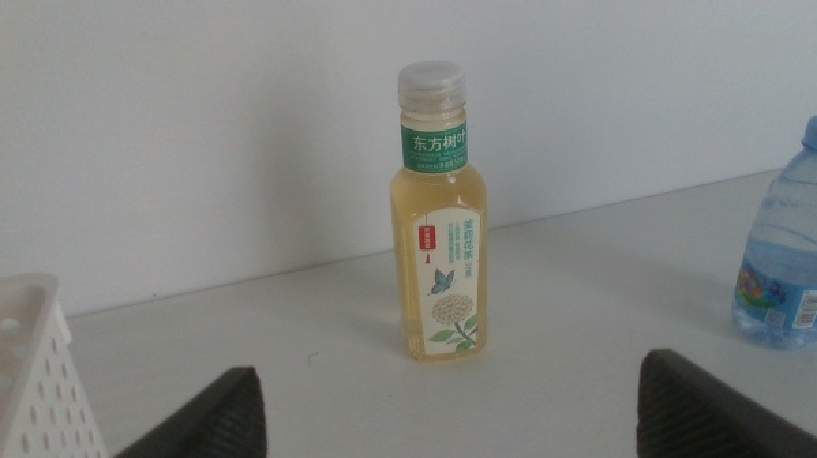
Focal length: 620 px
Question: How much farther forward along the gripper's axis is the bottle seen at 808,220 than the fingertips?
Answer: roughly 10.3 inches

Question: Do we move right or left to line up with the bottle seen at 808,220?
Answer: right

